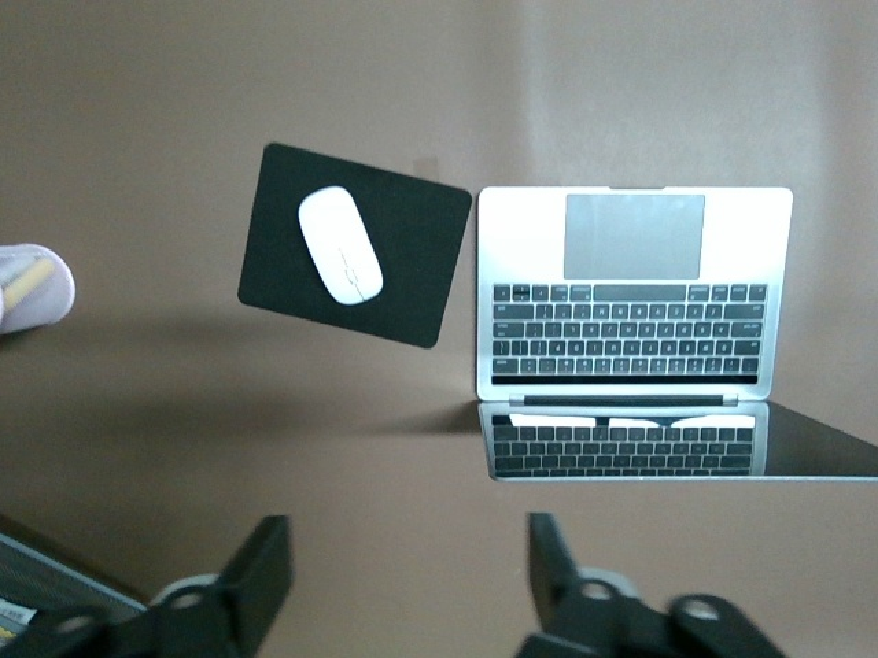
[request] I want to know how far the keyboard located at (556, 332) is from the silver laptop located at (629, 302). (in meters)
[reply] 0.078 meters
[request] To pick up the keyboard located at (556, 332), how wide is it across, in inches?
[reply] 3.9 inches
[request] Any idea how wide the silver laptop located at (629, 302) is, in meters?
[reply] 0.303 meters
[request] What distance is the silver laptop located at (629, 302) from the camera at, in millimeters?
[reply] 527 millimeters
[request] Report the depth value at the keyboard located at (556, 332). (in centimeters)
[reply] 53.3 centimeters
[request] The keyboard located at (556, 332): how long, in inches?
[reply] 10.7 inches
